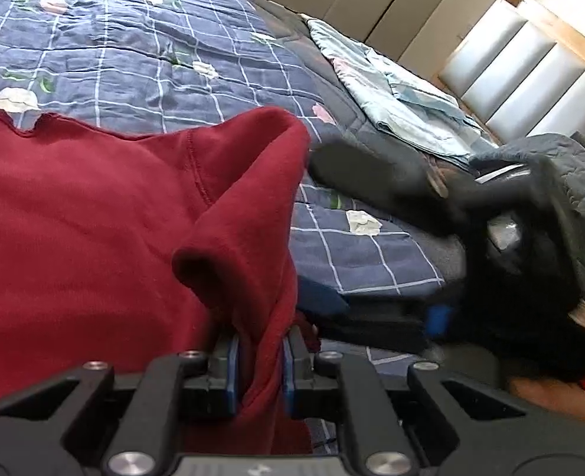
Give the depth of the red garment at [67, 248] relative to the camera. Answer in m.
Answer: ~0.20 m.
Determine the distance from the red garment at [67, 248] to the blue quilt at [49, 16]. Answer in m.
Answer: ~0.45 m.
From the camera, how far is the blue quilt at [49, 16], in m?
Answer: ~0.46 m.
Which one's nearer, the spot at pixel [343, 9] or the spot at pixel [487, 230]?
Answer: The spot at pixel [487, 230].
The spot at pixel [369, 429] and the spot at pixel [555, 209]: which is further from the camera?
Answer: The spot at pixel [555, 209].
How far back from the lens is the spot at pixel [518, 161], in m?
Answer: ~0.78 m.
